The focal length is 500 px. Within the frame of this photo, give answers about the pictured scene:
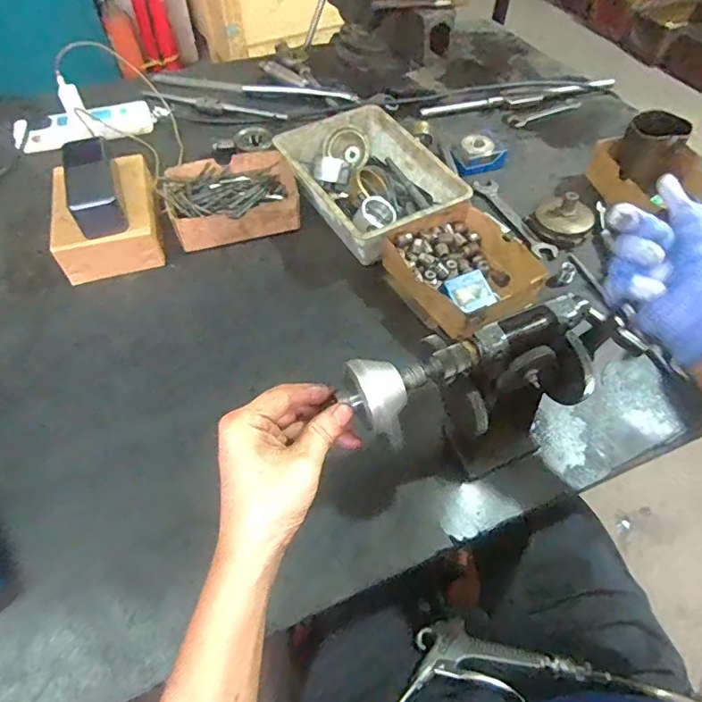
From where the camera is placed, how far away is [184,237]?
642 millimetres

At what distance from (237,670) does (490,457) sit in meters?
0.308

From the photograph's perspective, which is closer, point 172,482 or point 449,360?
point 449,360

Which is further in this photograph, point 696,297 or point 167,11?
point 167,11

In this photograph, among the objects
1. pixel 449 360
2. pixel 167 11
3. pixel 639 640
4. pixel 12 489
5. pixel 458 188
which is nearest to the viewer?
pixel 449 360

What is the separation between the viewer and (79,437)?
0.498 m

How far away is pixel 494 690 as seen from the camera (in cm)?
47.5

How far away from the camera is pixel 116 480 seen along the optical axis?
1.571 feet

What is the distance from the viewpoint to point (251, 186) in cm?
70.3

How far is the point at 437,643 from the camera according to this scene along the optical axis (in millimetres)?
520

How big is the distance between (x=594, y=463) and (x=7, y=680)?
534 millimetres

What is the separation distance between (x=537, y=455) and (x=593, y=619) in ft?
0.576

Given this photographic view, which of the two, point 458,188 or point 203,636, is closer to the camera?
point 203,636

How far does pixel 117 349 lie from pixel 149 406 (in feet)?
0.295

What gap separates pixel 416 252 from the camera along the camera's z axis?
2.036 feet

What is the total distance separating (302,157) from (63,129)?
0.408 meters

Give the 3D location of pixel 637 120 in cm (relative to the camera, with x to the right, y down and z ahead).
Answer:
(39.6, -32.0, 69.0)

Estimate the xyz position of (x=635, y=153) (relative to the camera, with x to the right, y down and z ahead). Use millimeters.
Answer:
(393, -273, 688)

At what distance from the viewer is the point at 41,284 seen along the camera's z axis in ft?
2.048

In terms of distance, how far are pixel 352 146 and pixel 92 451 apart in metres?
0.545

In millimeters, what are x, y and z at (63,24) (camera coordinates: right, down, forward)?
(-1041, -1184, 1807)

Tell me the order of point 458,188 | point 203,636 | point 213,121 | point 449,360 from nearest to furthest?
point 203,636 → point 449,360 → point 458,188 → point 213,121

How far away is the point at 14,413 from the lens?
50.0 centimetres
